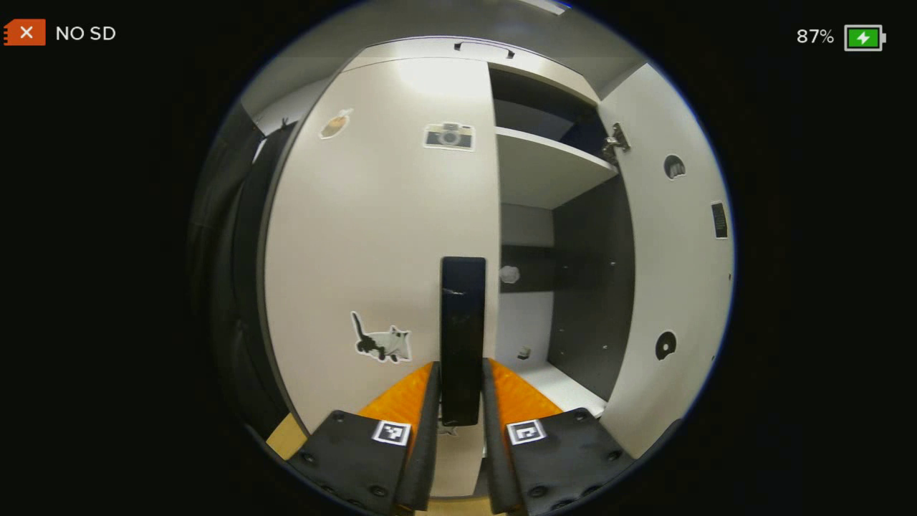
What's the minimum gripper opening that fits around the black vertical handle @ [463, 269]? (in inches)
1.1 inches
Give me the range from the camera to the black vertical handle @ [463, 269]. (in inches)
5.6 inches
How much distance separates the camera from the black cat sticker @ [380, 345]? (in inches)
7.0 inches
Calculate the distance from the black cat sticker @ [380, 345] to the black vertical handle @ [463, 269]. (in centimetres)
10.9 centimetres
